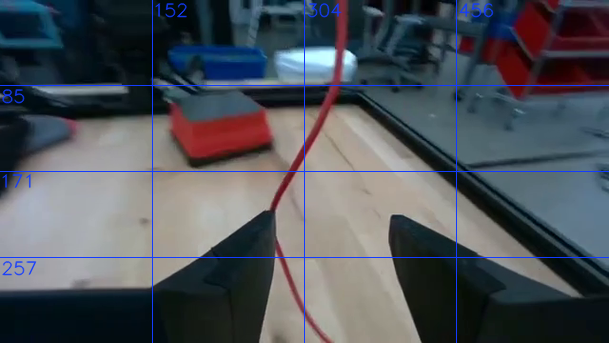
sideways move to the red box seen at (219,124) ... left 112 mm
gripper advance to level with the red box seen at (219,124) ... 257 mm
